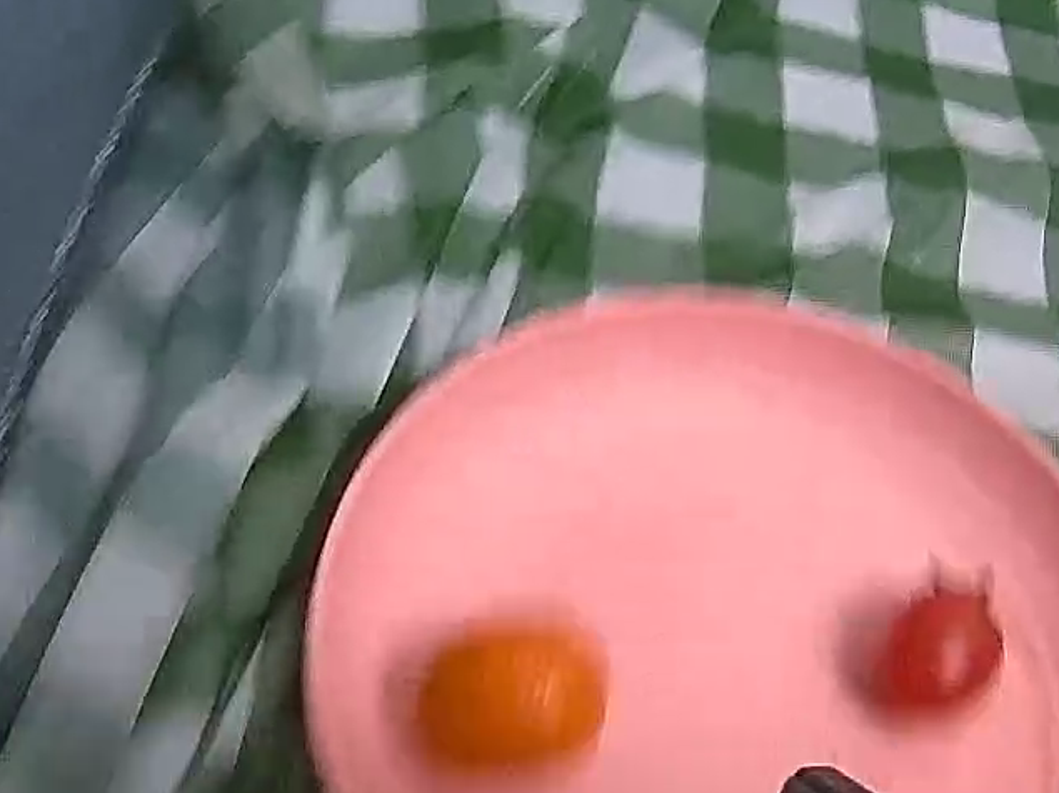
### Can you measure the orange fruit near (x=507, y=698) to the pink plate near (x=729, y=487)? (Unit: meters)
I'd say 0.095m.

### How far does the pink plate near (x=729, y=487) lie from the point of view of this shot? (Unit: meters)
Roughly 0.297m from the viewpoint.

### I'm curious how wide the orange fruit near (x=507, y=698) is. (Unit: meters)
Maybe 0.038m.

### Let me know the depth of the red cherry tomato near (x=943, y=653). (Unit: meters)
Around 0.254m.

